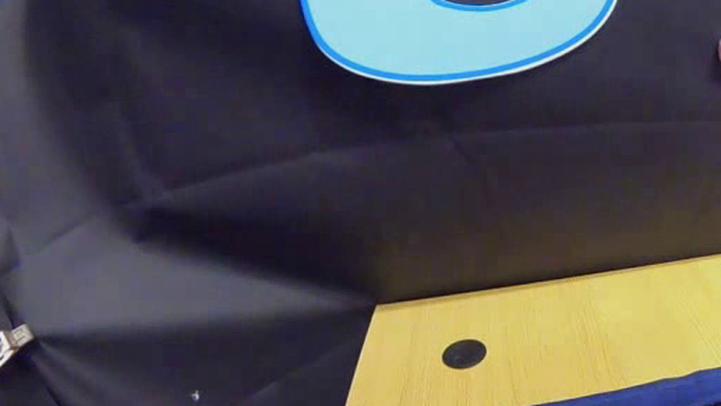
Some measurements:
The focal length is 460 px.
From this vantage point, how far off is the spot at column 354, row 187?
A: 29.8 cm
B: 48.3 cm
B
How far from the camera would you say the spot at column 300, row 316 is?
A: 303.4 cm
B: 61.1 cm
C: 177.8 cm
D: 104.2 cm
B
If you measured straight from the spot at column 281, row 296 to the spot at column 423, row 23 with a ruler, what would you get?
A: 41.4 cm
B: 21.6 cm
A
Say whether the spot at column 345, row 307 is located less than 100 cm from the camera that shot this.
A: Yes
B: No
A
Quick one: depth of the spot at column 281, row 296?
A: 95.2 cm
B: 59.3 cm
B
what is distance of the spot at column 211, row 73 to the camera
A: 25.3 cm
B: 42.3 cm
B
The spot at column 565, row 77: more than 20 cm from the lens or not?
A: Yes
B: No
A
